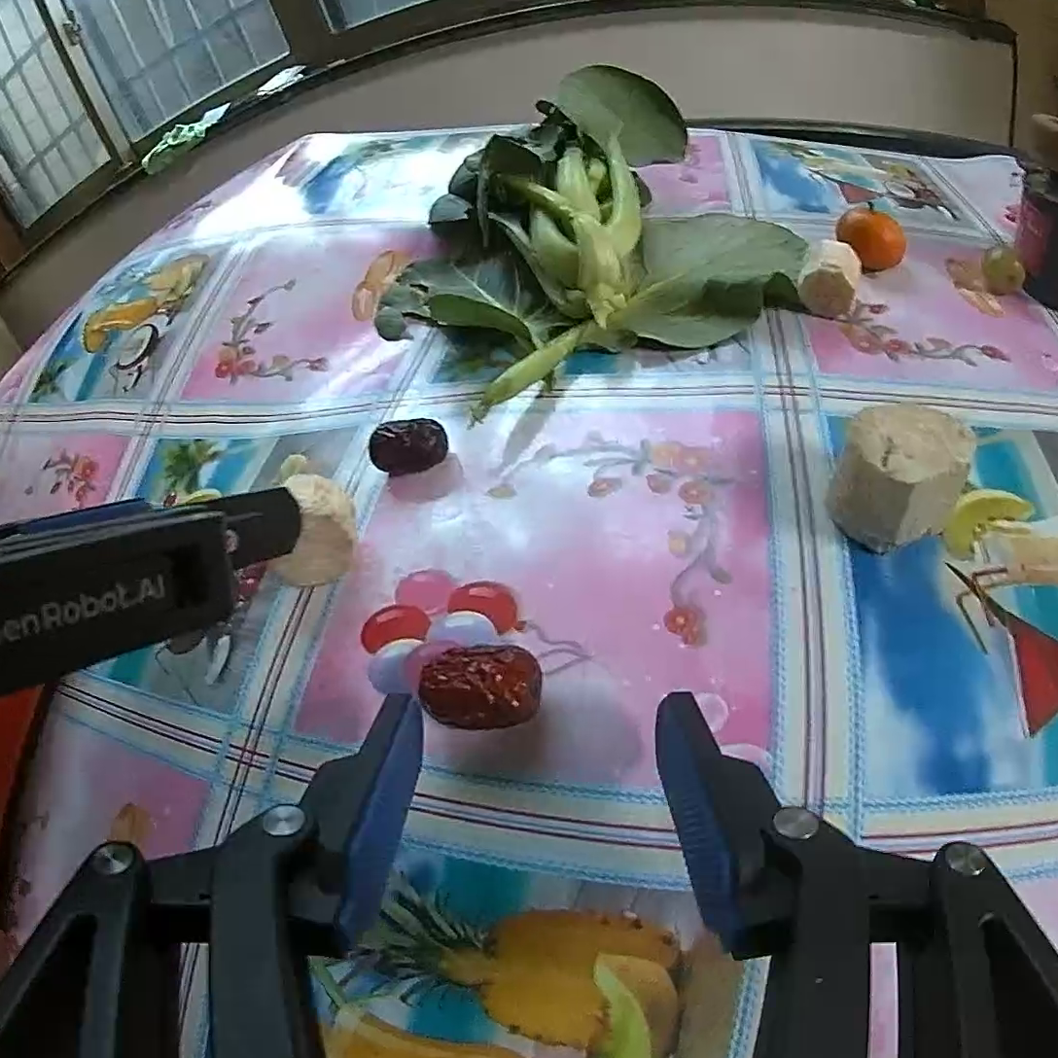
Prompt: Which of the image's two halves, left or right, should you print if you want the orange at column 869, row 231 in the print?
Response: right

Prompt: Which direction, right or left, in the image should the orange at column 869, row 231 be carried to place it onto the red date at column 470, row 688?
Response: left

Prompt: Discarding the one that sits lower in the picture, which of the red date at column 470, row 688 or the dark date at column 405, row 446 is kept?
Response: the dark date

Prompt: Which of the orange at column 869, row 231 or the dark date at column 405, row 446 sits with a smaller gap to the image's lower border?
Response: the dark date

